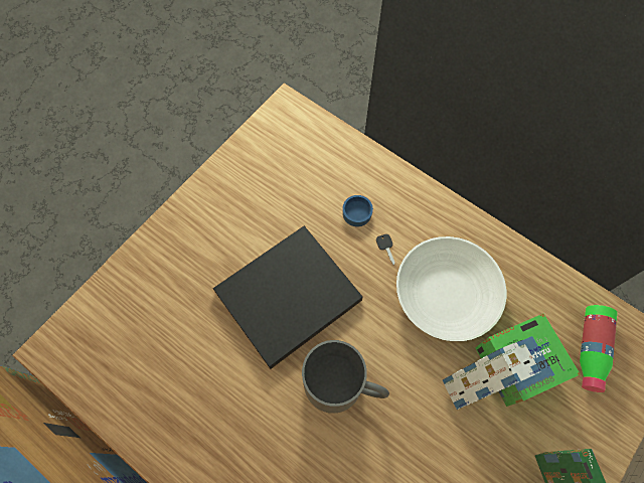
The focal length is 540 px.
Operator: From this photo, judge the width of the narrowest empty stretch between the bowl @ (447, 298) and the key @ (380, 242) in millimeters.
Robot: Approximately 28 millimeters
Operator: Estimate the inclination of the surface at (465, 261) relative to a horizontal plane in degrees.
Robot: Approximately 38°
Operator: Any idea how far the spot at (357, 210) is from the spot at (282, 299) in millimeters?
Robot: Approximately 201 millimeters
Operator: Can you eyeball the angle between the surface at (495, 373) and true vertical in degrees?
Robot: Approximately 25°
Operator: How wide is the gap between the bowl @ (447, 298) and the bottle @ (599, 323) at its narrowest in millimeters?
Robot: Approximately 125 millimeters
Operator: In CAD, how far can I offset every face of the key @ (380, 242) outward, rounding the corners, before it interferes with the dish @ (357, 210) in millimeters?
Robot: Approximately 30 millimeters
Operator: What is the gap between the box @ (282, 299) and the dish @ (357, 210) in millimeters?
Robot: Approximately 64 millimeters
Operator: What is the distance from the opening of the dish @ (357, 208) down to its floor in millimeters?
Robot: Approximately 15 millimeters
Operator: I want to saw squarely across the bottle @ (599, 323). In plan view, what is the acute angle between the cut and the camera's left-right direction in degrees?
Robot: Approximately 16°
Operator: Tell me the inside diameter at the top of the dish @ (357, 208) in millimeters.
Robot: Approximately 43 millimeters
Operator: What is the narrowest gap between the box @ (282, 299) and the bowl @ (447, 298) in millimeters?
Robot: Approximately 53 millimeters
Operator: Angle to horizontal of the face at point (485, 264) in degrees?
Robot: Approximately 52°
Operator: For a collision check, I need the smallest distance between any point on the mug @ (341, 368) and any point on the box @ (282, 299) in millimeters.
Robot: Approximately 29 millimeters
